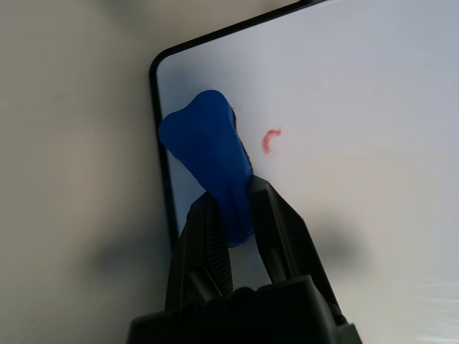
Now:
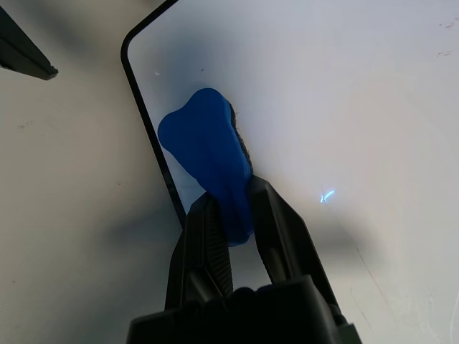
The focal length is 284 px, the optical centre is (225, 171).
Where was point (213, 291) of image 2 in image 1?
on the gripper
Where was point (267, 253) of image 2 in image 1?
on the gripper
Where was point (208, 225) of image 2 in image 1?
on the gripper
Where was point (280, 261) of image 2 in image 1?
on the gripper
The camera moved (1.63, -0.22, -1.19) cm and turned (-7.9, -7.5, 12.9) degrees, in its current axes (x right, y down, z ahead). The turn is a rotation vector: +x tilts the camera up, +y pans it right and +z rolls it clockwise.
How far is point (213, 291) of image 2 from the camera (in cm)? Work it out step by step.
In image 1: it moves with the camera, so can't triangulate
Estimated depth ≈ 8.9 cm
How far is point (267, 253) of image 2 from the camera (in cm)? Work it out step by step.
In image 1: it moves with the camera, so can't triangulate
Estimated depth ≈ 8.6 cm
